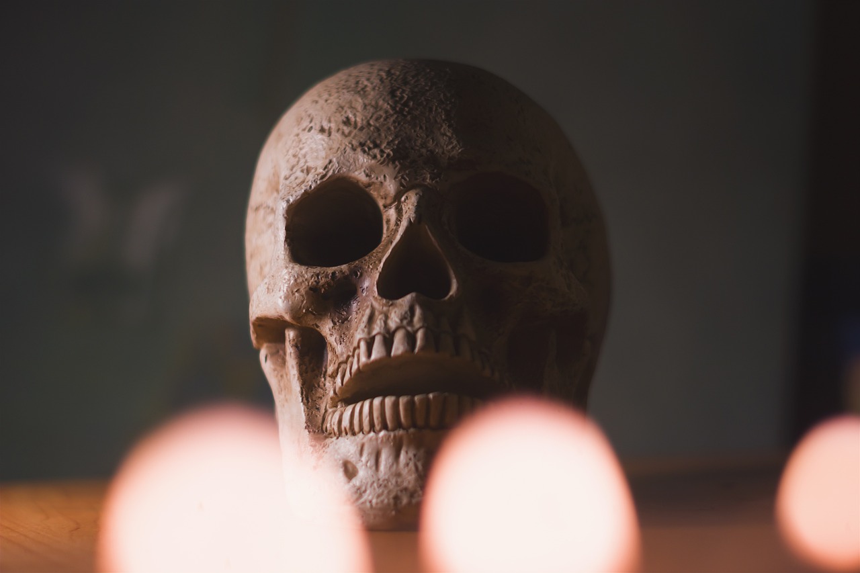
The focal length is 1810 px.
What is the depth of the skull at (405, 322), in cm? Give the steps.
Opposite edges: (413, 59), (413, 528)
Actual size ~ 18.3 cm
Apparent size = 528 - 59 = 469 px
Depth = focal length * actual size / apparent size = 1810 * 18.3 / 469 = 70.6 cm
